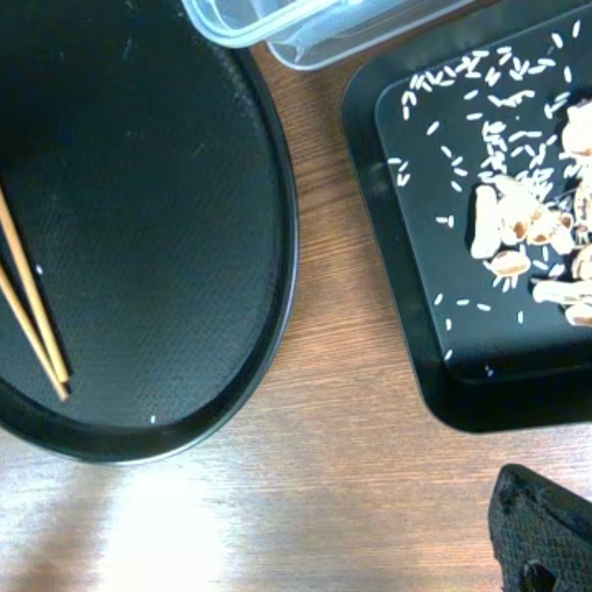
Check whether the black rectangular tray at pixel <527, 375> lies right of the TCP. (yes/no)
=> Yes.
Check whether the round tray at pixel <129, 120> lies right of the TCP. (yes/no)
=> No.
In the wrist camera image, does the gripper need to move up or down to point straight at the round tray at pixel <129, 120>? Reply in plain English.
=> That's a move up.
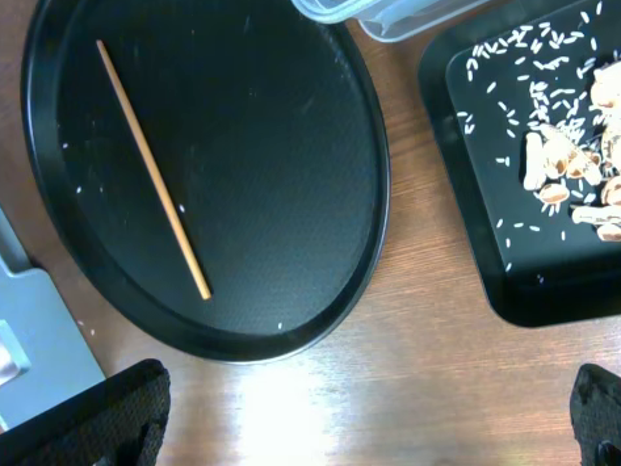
Check whether the black rectangular tray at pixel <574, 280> lies right of the TCP. (yes/no)
=> Yes.
